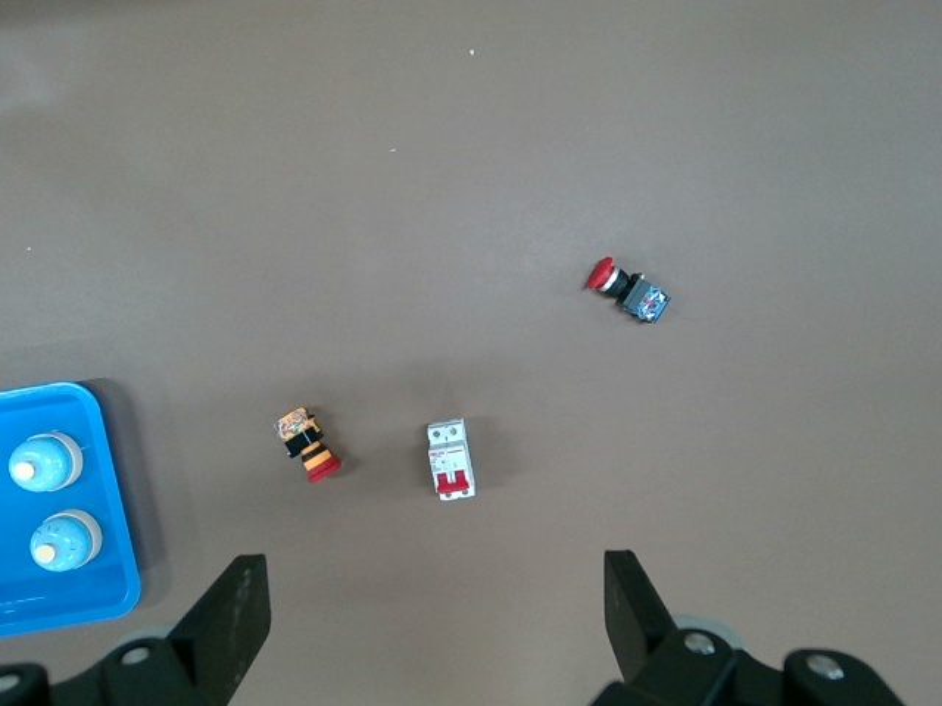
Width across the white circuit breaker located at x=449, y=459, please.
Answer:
1.5 in
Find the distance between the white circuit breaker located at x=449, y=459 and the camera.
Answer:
21.9 in
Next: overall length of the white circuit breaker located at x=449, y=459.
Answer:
3.0 in
